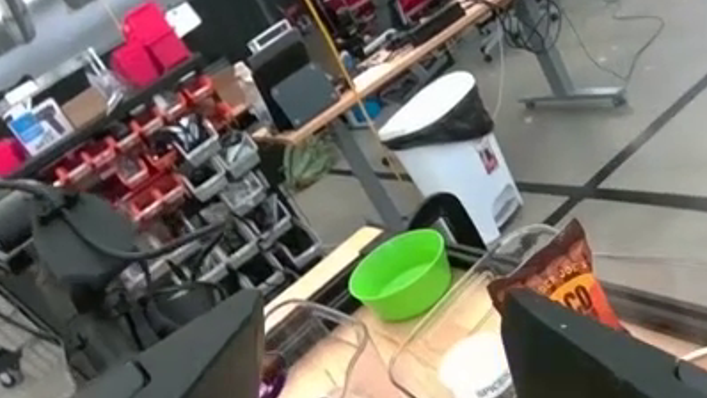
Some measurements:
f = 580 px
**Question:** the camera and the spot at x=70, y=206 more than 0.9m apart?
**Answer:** no

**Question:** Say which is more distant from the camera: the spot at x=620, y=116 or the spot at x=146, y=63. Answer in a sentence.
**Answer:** The spot at x=620, y=116, it's more distant.

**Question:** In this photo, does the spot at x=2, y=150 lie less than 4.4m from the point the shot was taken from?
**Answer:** yes

